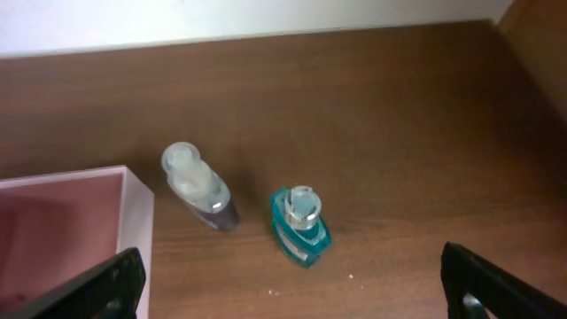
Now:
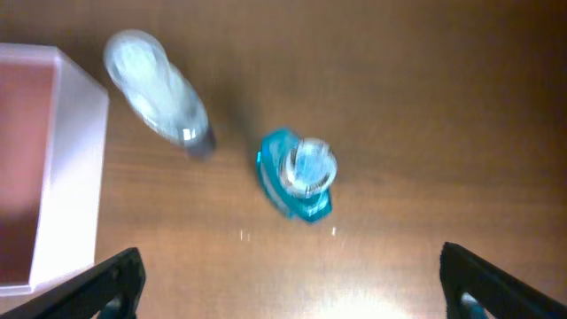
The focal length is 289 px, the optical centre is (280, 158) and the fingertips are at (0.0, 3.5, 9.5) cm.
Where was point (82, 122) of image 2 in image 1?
[138, 216]
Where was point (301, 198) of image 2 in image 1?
[303, 229]
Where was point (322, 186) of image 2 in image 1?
[313, 214]
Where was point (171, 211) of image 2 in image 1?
[209, 281]
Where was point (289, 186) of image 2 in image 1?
[292, 223]
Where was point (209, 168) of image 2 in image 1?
[236, 240]
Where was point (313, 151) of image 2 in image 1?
[302, 190]
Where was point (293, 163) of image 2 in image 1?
[289, 203]
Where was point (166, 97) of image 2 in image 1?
[200, 180]
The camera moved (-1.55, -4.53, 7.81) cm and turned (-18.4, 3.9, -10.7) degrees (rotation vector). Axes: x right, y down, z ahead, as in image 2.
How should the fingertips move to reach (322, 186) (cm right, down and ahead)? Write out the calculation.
In image 1: (313, 214)
Lens distortion: small
Corrected for the turn = (313, 214) rotated by (18.4, -3.9, 10.7) degrees = (291, 124)
Shift in y = 124 - 186 = -62 px
Pixels from centre = 124 - 158 = -34 px
Depth = (focal length * move down - pixels from centre * move ahead) / shift = (289 * (-4.53) - (-34) * 7.81) / (-62) = (-1309.17 - (-265.54)) / (-62) = -1043.63 / (-62) = 16.8 cm
Right of the camera = (x - centre x) * depth / focal length = (322 - 280) * 16.8 / 289 = 2.4 cm
Down from the camera = (y - centre y) * depth / focal length = (186 - 158) * 16.8 / 289 = 1.6 cm
Offset = (right, down, depth) - fingertips = (2.4, 1.6, 16.8) - (0.0, 3.5, 9.5) = (2.4, -1.9, 7.3) cm
If I closed now, would that point be between the fingertips? no
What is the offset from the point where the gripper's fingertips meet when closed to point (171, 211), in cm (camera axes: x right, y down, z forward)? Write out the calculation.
In image 1: (209, 281)
Lens distortion: small
Corrected for the turn = (209, 281) rotated by (18.4, -3.9, 10.7) degrees = (181, 167)
Shift in y = 167 - 211 = -44 px
Pixels from centre = 167 - 158 = 9 px
Depth = (focal length * move down - pixels from centre * move ahead) / shift = (289 * (-4.53) - 9 * 7.81) / (-44) = (-1309.17 - 70.29) / (-44) = -1379.46 / (-44) = 31.4 cm
Right of the camera ≈ -12.0 cm
Down from the camera ≈ 5.8 cm
Offset = (right, down, depth) - fingertips = (-12.0, 5.8, 31.4) - (0.0, 3.5, 9.5) = (-12.0, 2.3, 21.9) cm
If I closed now, would that point be between the fingertips? no
